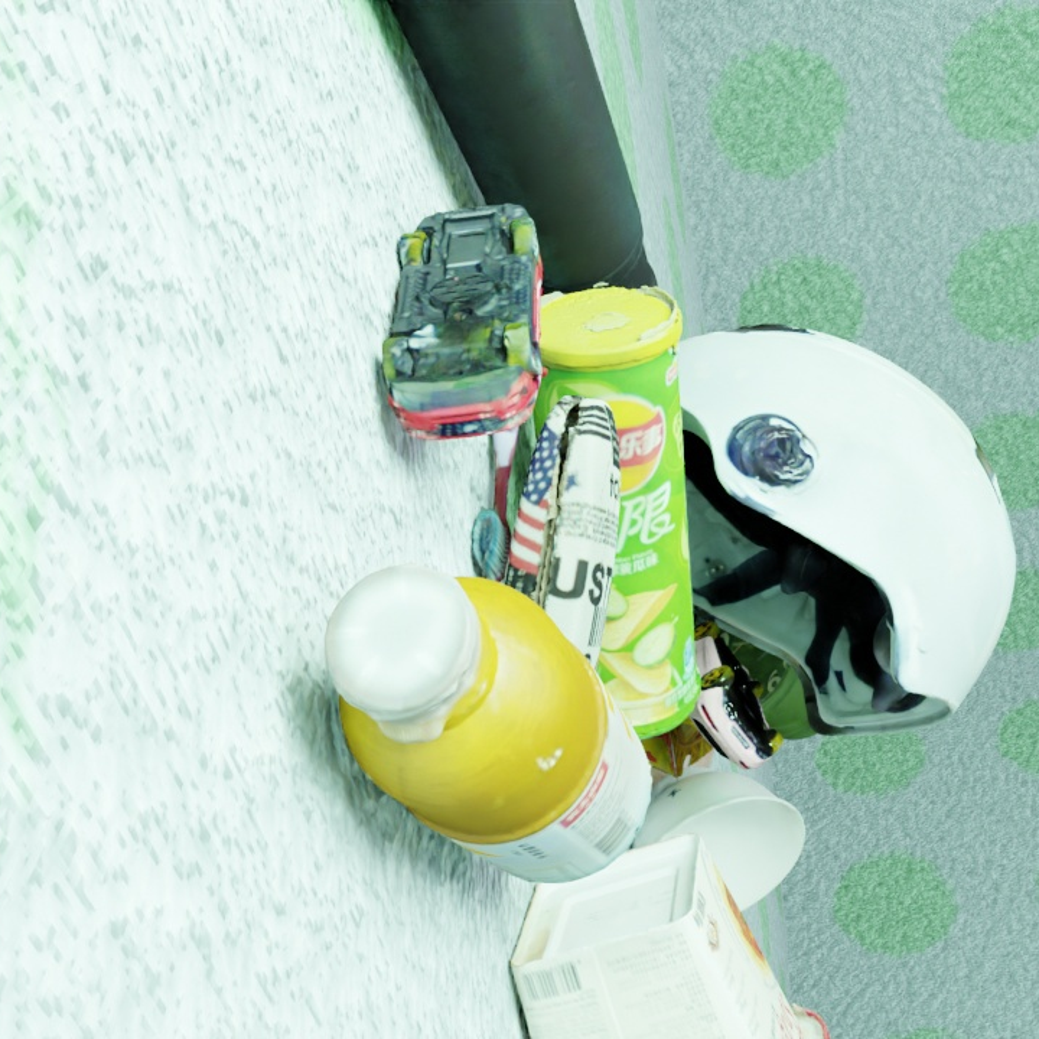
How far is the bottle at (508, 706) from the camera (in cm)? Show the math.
Edge pixels: (351, 587), (621, 854)
Physical size parallel to the image plane ≈ 11.3 cm
Size in pixels = √((621 - 351)² + (854 - 587)²) = 380 px
Focal length ≈ 1320 px
Distance from the camera = focal length · physical size / size in pixels = 1320 · 11.3 / 380 = 39.3 cm
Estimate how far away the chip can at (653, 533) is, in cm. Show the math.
Edge pixels: (619, 286), (642, 738)
Physical size parallel to the image plane ≈ 21.5 cm
Size in pixels = √((642 - 619)² + (738 - 286)²) = 453 px
Distance from the camera = focal length · physical size / size in pixels = 1320 · 21.5 / 453 = 62.6 cm
